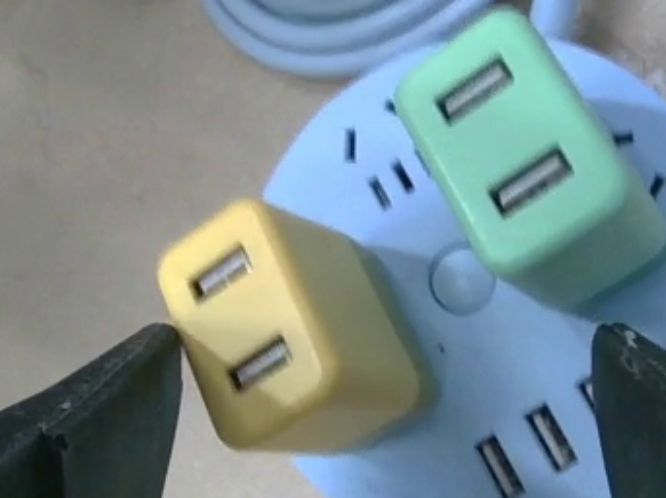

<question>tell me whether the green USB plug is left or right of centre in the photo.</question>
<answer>Right</answer>
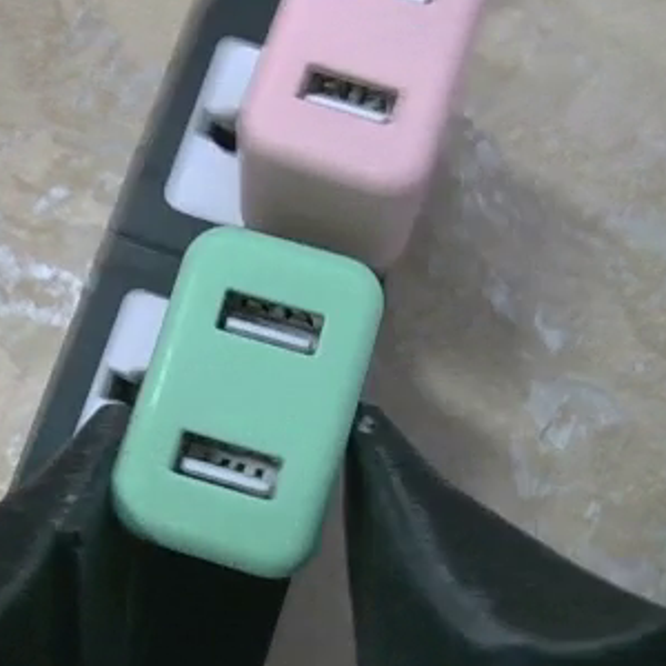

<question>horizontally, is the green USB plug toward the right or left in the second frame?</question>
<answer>Left</answer>
